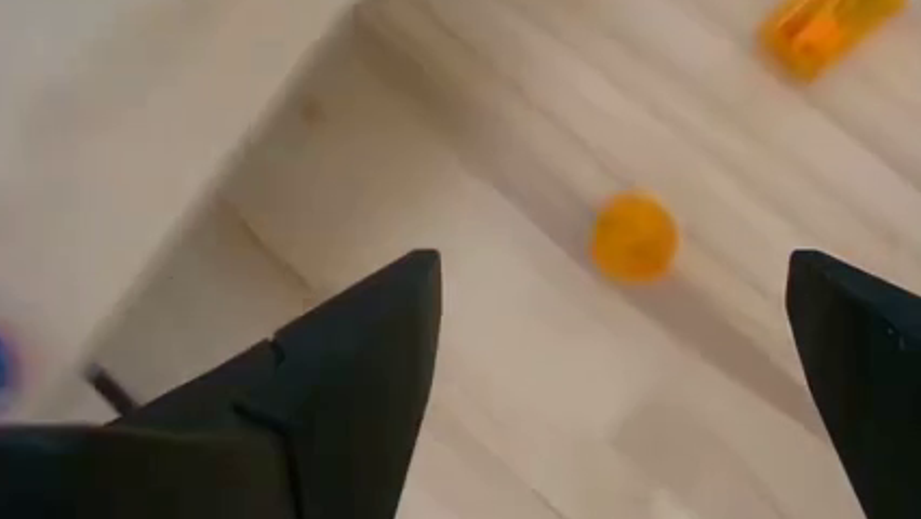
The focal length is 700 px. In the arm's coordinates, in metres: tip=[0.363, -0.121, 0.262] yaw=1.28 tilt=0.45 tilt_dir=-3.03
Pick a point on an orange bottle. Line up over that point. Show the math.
Orange bottle: at (632, 236)
Going straight down, the gripper lands at: (667, 224)
Gap right in the picture ≈ -0.015 m
Gap up in the picture ≈ -0.005 m
Picture right, in the arm's axes = (cos(yaw), sin(yaw)) = (cos(1.28), sin(1.28)) = (0.287, 0.958)
Picture up, in the arm's axes = (-sin(yaw), cos(yaw)) = (-0.958, 0.287)
Move = gap right × picture right + gap up × picture up = -0.015 × (0.287, 0.958) + (-0.005) × (-0.958, 0.287) = (0.000, -0.016) m
New position = tip + move = (0.363, -0.121) + (0.000, -0.016) = (0.363, -0.137) m
Distance to move = √(0.000² + (-0.016)²) = 0.016 m
Lined up to begin with (within 0.02 m)? 0.016 < 0.02, so yes
